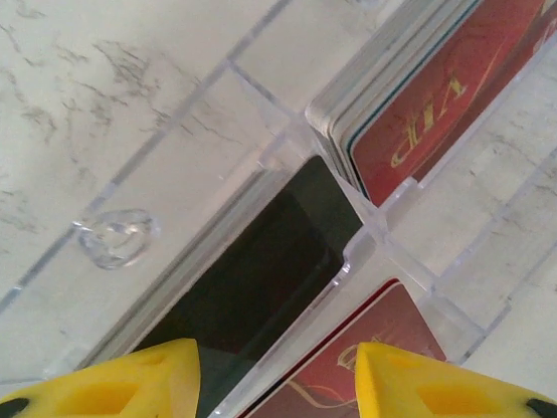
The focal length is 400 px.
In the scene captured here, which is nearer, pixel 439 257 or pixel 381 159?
pixel 381 159

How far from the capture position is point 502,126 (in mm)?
172

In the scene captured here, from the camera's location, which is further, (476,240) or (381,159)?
(476,240)

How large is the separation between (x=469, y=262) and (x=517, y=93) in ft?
0.26

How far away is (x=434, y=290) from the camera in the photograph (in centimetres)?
16.3

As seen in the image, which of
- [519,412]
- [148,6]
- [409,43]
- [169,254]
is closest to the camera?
[519,412]

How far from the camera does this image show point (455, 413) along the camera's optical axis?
7.2 centimetres

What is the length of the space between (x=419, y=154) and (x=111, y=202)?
15.1cm

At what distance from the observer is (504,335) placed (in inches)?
6.14

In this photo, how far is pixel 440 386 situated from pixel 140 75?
198 mm

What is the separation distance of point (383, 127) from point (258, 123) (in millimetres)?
114

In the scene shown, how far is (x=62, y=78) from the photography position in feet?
0.70

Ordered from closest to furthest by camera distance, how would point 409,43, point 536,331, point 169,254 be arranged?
point 409,43 < point 536,331 < point 169,254

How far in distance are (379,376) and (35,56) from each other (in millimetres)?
245

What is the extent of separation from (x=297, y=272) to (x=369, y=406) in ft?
0.11

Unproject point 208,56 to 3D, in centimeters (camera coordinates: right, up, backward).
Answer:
(-3.6, 7.8, -20.2)

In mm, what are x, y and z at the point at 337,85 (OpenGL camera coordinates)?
(12, 26, -82)

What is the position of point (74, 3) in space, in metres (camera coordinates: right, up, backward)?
(-0.117, 0.118, -0.224)

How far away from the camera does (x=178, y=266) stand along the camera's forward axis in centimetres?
8.2

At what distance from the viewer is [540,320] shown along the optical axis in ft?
0.51

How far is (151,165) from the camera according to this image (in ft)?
0.64

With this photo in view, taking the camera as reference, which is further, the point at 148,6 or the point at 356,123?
the point at 148,6

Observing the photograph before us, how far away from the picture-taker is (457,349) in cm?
15.7
